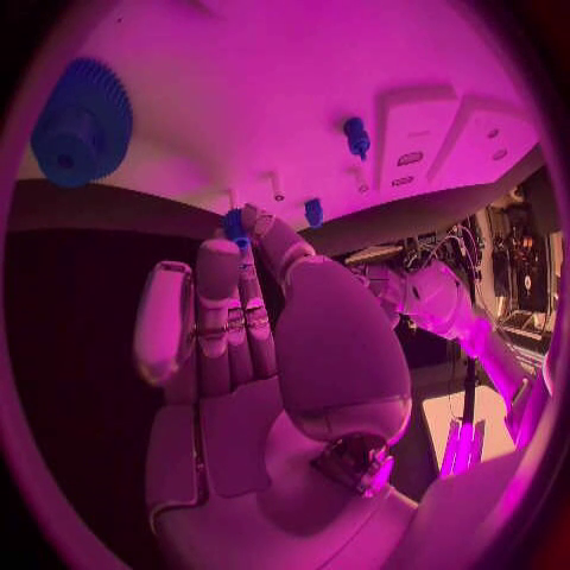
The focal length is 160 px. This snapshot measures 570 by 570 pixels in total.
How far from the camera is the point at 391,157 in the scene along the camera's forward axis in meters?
0.090

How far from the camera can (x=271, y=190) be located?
139 mm

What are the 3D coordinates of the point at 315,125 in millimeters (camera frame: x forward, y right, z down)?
(76, 21, -76)

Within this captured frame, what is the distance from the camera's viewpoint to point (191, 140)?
2.71 inches

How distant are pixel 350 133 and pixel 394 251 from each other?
1.495 m

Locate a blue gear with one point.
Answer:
(81, 122)

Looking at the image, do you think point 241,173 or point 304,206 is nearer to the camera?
point 241,173

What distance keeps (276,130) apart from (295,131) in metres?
0.012

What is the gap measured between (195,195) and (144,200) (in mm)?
46

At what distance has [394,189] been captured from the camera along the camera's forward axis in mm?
139

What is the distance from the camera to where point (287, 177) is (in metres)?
0.124

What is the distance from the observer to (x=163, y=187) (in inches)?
3.73

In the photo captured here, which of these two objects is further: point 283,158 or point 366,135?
point 283,158

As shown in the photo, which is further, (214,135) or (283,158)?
(283,158)

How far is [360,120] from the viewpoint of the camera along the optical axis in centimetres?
7.0

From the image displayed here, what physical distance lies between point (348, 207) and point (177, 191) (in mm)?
196

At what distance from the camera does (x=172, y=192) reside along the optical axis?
0.344 feet

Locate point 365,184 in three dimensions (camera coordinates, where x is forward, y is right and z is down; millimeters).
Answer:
(116, 73, -69)
